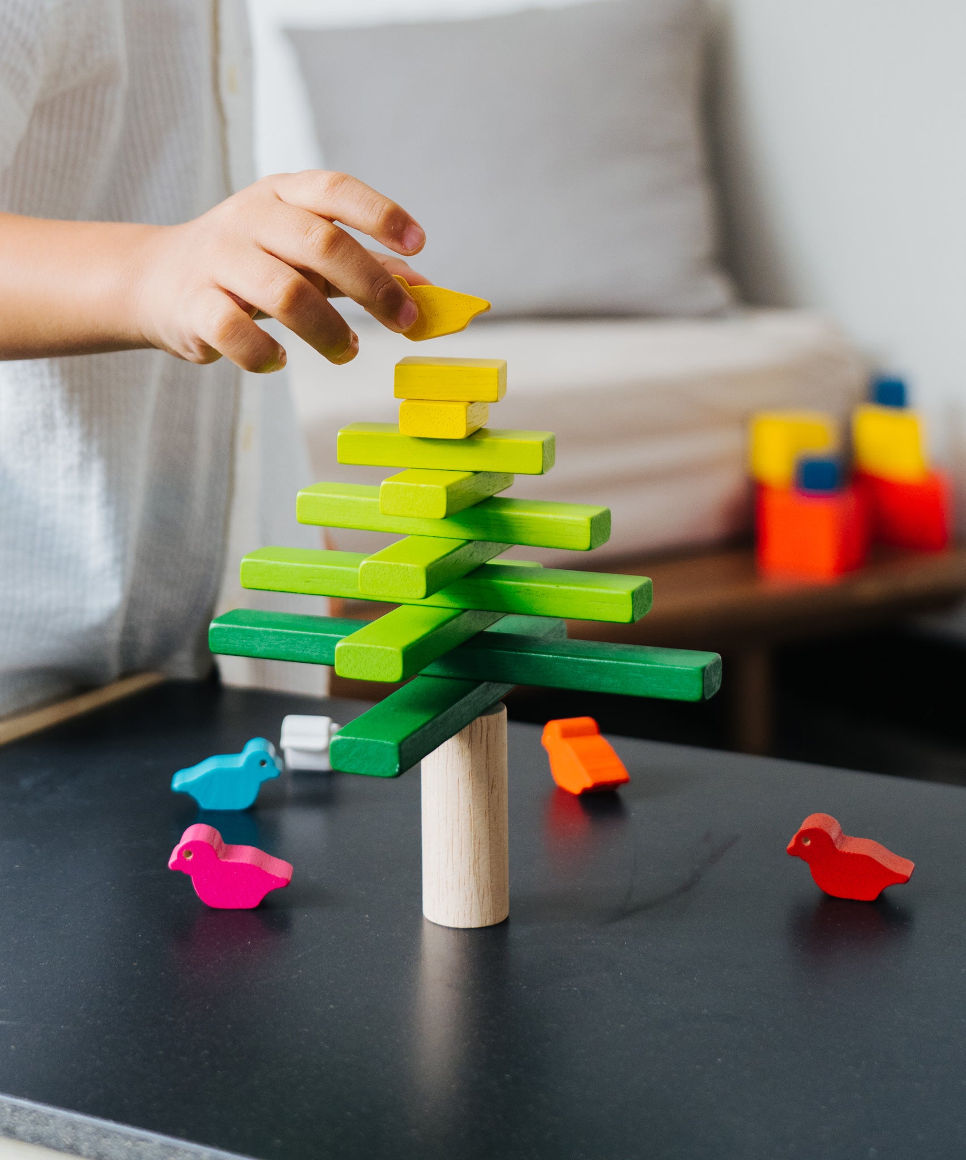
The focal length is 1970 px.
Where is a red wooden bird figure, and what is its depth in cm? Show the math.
Location: (847, 860)
Opposite edges: (794, 835), (907, 881)
Span in pixels = √((907 − 794)² + (881 − 835)²) = 122 px
True span ≈ 4.0 cm
Depth = focal length × true span ÷ span in pixels = 1970 × 4.0 ÷ 122 = 64.6 cm
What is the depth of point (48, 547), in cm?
82.4
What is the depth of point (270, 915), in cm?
63.9
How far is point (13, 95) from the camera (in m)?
0.706
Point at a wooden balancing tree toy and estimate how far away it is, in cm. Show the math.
Location: (454, 617)
Opposite edges: (441, 293), (492, 924)
Span in pixels = √((492 − 441)² + (924 − 293)²) = 633 px
True span ≈ 19.7 cm
Depth = focal length × true span ÷ span in pixels = 1970 × 19.7 ÷ 633 = 61.3 cm
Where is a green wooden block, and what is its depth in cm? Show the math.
Location: (491, 655)
Opposite edges: (212, 630), (720, 675)
Span in pixels = √((720 − 212)² + (675 − 630)²) = 510 px
True span ≈ 16.0 cm
Depth = focal length × true span ÷ span in pixels = 1970 × 16.0 ÷ 510 = 61.8 cm
